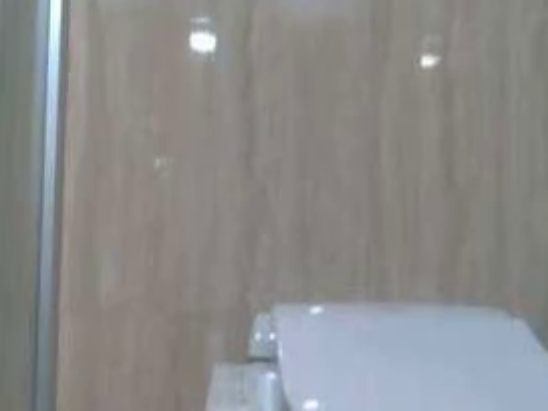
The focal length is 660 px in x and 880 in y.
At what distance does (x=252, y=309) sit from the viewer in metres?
1.291

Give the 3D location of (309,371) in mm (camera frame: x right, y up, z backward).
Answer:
(45, -161, -835)

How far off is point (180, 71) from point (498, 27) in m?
0.676

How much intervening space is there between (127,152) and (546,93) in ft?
2.898

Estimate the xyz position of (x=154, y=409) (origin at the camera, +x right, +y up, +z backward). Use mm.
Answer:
(-234, -298, -1243)

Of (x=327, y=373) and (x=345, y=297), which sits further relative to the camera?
(x=345, y=297)

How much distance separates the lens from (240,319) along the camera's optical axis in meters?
1.286

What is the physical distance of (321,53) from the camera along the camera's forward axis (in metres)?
1.386

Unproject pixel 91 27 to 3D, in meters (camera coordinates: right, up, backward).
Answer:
(-0.367, 0.265, -1.339)

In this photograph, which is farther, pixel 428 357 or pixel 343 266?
pixel 343 266

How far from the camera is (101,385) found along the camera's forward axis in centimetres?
124.0

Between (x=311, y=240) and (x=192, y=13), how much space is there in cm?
42.2

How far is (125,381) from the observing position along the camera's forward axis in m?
1.246

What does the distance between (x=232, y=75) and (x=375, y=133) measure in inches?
12.06

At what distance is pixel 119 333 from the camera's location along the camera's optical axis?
1258mm

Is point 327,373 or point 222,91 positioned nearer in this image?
point 327,373

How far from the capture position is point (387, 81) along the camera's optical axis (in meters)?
1.394

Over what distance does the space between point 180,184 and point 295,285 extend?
0.899 feet

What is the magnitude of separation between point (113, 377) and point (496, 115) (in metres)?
0.886

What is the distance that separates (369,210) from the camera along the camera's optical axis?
1.349 m

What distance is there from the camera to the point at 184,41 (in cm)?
135.6
